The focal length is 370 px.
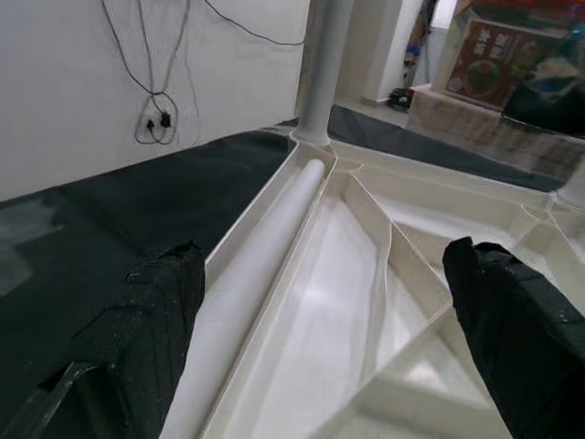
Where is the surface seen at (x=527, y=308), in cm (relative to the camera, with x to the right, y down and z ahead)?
(4.4, 1.8, 6.9)

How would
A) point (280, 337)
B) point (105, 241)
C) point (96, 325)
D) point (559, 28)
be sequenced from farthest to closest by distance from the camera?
point (559, 28) → point (105, 241) → point (280, 337) → point (96, 325)

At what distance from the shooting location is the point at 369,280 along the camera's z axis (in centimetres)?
26.4

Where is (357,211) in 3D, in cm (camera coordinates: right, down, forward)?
(6.1, -0.2, 34.3)

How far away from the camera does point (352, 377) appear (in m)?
0.191

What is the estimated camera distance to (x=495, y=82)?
93.6 cm

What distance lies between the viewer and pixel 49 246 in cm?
29.7

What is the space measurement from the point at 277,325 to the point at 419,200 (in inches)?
9.55

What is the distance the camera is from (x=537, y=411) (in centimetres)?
6.8

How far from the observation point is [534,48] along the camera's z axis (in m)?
0.881

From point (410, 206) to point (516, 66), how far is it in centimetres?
75.5

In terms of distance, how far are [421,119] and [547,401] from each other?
3.431ft

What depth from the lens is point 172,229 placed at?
0.340 meters

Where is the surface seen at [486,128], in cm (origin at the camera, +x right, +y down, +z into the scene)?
(50.0, -21.8, 94.9)

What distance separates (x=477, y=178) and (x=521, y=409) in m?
0.359

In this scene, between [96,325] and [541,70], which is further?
[541,70]

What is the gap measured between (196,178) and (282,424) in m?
0.309

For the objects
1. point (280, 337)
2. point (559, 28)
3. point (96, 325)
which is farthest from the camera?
point (559, 28)

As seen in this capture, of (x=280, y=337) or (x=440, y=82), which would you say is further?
(x=440, y=82)

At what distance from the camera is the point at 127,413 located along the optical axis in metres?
0.063

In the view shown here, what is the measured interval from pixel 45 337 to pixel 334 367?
178 millimetres

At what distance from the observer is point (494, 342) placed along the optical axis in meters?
0.080

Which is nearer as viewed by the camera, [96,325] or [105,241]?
[96,325]
